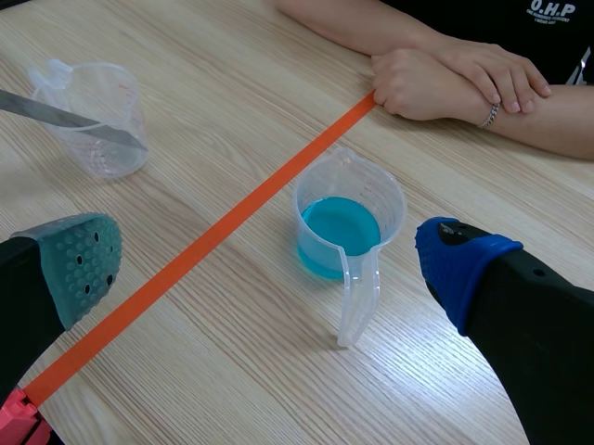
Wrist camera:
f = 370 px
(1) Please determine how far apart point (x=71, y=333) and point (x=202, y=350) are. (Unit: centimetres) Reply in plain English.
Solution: From point (x=71, y=333) to point (x=202, y=350) it is 11.2 cm.
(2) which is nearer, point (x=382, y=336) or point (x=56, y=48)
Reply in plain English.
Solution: Of the two, point (x=382, y=336) and point (x=56, y=48), the one nearest the camera is point (x=382, y=336).
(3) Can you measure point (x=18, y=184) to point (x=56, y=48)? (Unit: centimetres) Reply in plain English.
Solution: The distance of point (x=18, y=184) from point (x=56, y=48) is about 23.4 cm.
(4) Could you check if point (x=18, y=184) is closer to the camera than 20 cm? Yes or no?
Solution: no
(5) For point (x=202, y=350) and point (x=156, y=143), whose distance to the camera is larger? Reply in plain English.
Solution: Comparing point (x=202, y=350) with point (x=156, y=143), the object at greater depth is point (x=156, y=143).
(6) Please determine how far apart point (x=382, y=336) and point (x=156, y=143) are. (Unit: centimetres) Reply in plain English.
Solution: The distance from point (x=382, y=336) to point (x=156, y=143) is 32.4 cm.
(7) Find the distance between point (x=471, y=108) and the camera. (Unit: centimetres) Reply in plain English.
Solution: From the look of it, point (x=471, y=108) is 43.5 cm from the camera.
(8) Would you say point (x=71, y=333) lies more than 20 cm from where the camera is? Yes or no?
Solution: yes
